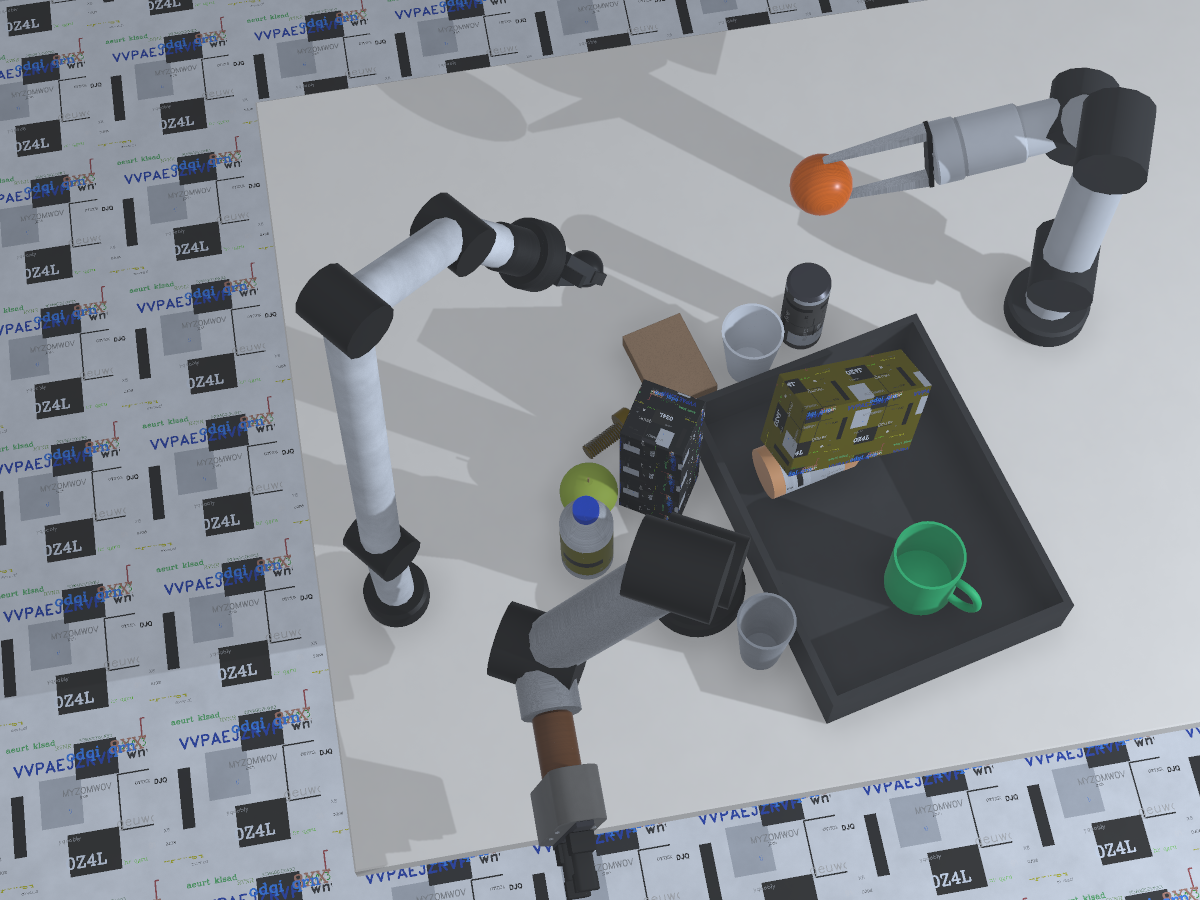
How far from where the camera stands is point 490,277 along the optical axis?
2.507m

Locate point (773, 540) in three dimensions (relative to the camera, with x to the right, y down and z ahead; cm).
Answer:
(20.5, 10.7, 236.5)

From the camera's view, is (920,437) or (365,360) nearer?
(365,360)

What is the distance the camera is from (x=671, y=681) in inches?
90.60

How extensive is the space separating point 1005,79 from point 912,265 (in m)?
0.307

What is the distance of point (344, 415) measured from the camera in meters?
1.856

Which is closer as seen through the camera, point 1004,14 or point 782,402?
point 782,402

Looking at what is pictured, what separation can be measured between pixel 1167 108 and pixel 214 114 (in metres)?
1.689

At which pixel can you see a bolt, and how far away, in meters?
(607, 435), 2.393 meters

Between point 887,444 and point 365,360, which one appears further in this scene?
point 887,444

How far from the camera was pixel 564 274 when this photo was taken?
203.9 centimetres

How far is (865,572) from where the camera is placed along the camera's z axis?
2348mm

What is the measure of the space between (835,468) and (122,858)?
1324 mm

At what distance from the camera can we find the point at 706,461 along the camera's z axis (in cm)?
237.8

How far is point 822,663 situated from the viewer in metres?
2.305

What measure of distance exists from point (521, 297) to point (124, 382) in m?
1.070

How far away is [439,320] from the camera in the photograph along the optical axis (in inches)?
97.80

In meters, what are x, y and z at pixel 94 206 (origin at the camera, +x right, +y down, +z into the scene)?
(-0.869, -0.418, 3.442)
